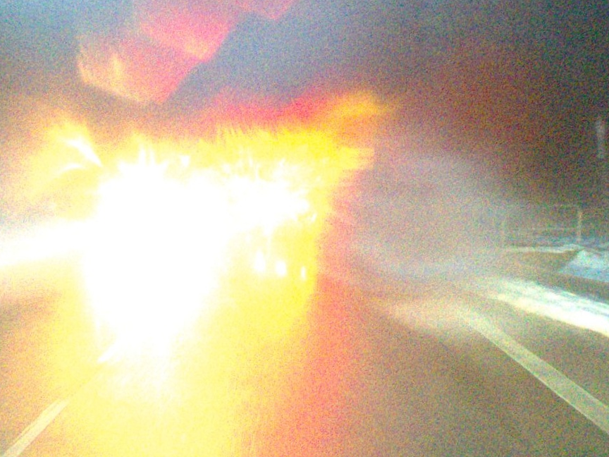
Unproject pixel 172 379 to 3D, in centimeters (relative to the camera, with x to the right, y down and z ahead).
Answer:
(-110, 120, 957)

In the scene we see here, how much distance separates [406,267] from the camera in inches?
877

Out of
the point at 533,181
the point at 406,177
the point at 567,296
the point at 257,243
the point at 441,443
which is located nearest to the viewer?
the point at 441,443

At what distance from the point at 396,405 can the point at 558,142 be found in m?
27.7

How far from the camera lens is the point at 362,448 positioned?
691cm

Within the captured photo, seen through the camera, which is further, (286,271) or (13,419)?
(286,271)

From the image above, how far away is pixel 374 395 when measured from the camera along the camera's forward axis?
876 centimetres

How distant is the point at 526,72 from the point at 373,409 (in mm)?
28314

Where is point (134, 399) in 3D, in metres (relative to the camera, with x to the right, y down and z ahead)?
(-1.26, 1.21, 8.48)

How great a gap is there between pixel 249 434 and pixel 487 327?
6.30 m

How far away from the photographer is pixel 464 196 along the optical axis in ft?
117

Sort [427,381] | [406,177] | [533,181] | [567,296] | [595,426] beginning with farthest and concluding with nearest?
[406,177] → [533,181] → [567,296] → [427,381] → [595,426]

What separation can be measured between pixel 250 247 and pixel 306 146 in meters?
40.3

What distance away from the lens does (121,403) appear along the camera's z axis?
8284 mm

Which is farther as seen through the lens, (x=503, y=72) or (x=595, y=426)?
(x=503, y=72)

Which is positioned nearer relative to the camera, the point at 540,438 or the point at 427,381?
the point at 540,438

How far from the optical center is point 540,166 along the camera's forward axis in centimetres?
3484

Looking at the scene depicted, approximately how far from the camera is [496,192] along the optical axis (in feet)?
115

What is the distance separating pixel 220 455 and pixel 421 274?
1318 centimetres

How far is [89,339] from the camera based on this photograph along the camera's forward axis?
1202 centimetres

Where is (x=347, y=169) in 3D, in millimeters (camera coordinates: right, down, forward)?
(2784, -3623, 73013)

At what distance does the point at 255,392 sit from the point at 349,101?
64414 mm

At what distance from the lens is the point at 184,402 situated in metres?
8.79
